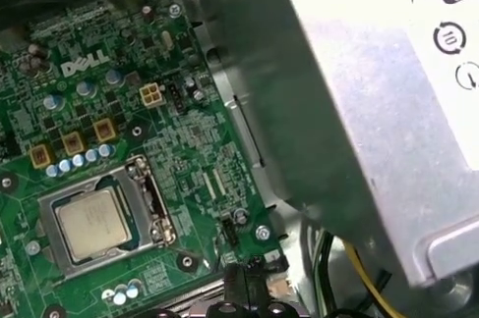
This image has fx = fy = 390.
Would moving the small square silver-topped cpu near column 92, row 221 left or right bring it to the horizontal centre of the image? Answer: right
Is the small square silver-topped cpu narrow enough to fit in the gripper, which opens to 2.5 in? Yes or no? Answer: yes
